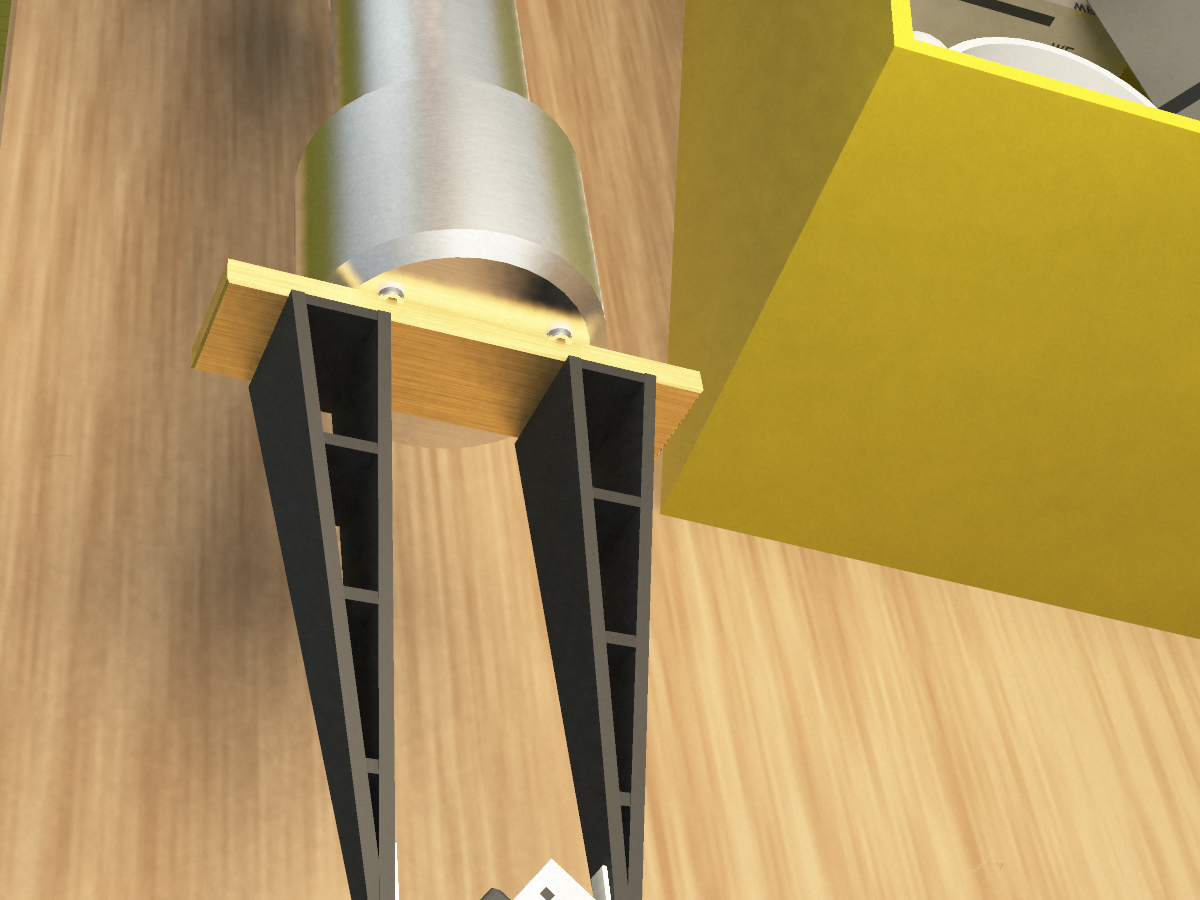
[request] Give me the range from the camera to the point at (309, 651). [centimeters]
[reply] 28.4
[request] whether the point at (316, 327) is farther from the viewer than the point at (723, 47)
Reply YES or NO.
[reply] NO
[request] distance from camera to the point at (559, 62), in centimeters?
[reply] 63.0
[request] closer one? the point at (568, 706) / the point at (455, 724)
[reply] point at (568, 706)
[request] Can you measure the point at (559, 62) to the point at (455, 724), in centimeters?
[reply] 28.1
[request] Judging from the image, how far is the point at (568, 706) from the point at (723, 47), in centimeters?
[reply] 33.2
[request] Checking: how far is the point at (651, 606) from my camera right now, in centimeters?
[reply] 48.5
[request] What distance is there between the point at (309, 651) and the point at (651, 606), in centimeters?
[reply] 21.0
